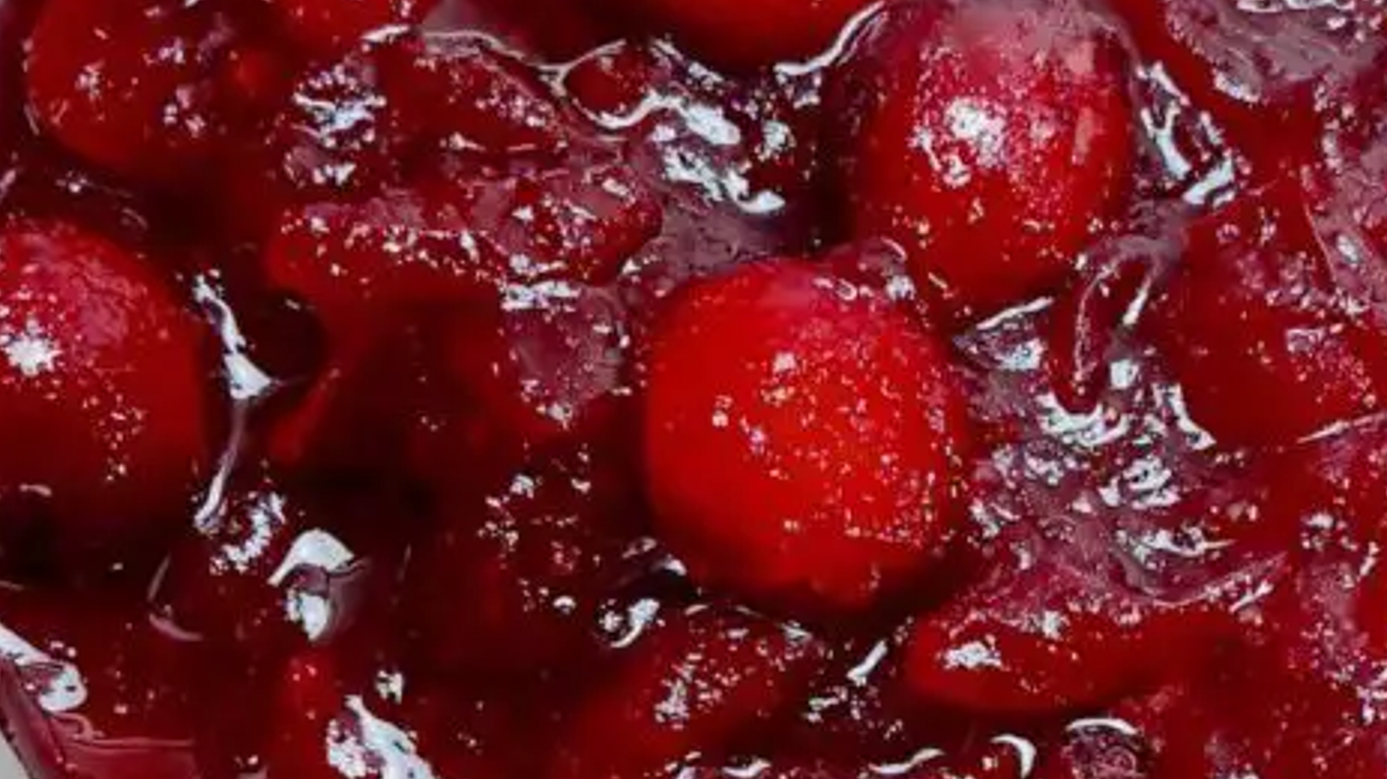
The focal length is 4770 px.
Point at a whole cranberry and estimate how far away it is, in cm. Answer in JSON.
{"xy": [801, 435], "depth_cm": 23.5}
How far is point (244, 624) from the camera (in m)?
0.246
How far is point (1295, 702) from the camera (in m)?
0.234
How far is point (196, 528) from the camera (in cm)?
24.9
